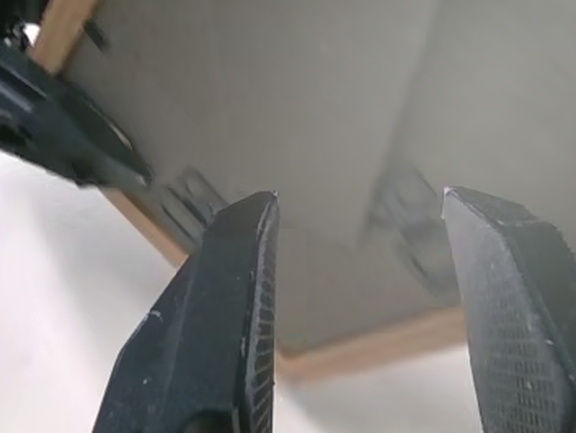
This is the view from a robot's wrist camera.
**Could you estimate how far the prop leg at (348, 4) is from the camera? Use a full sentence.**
The prop leg at (348, 4) sits 3.9 in from the camera.

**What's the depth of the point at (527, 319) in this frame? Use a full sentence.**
The picture puts the point at (527, 319) at a depth of 2.7 in.

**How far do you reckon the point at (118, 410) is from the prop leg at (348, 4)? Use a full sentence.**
From the point at (118, 410) to the prop leg at (348, 4) it is 2.7 in.

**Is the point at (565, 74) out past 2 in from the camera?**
yes

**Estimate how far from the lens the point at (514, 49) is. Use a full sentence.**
The distance from the camera to the point at (514, 49) is 3.6 in.

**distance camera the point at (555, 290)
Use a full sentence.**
Looking through the camera, the point at (555, 290) is about 2.7 in away.

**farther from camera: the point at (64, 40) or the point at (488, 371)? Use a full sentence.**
Between the point at (64, 40) and the point at (488, 371), the more distant from the lens is the point at (64, 40).

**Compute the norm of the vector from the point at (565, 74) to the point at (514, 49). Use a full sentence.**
The distance separating the point at (565, 74) and the point at (514, 49) is roughly 0.3 in.

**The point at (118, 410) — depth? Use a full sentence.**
In this image, the depth of the point at (118, 410) is roughly 2.5 in.

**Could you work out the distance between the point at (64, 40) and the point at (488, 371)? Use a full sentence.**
Taking depth into account, the point at (64, 40) and the point at (488, 371) are 4.8 in apart.

